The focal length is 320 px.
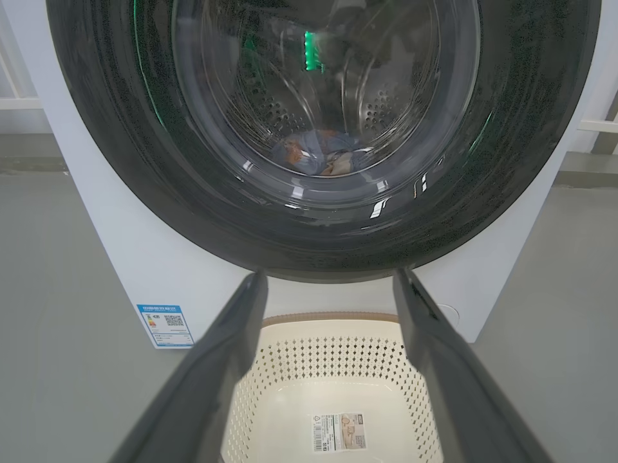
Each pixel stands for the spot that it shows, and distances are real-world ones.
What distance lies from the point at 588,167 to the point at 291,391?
1.376m

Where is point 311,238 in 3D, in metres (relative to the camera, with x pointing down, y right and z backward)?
(0.009, 0.003, -0.380)

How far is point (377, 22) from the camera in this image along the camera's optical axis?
0.977 ft

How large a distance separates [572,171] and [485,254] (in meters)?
1.040

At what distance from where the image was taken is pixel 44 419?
1.577 ft

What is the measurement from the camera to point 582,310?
24.82 inches

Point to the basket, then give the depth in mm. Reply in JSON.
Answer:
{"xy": [327, 317], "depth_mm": 470}

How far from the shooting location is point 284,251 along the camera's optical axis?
386 millimetres

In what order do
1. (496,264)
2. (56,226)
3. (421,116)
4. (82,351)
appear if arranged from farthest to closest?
(56,226) > (82,351) > (496,264) > (421,116)

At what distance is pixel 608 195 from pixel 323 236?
1.322 meters

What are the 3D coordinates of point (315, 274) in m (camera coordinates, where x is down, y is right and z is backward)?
(0.055, 0.008, -0.400)

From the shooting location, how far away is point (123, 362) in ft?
1.833

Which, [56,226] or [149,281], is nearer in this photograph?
[149,281]

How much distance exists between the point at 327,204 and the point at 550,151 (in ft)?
0.815

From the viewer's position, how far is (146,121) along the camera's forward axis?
1.049ft

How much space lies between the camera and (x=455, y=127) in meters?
0.320

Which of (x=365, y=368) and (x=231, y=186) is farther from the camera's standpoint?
(x=365, y=368)

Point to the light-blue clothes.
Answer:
[321, 151]

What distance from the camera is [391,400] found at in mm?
489
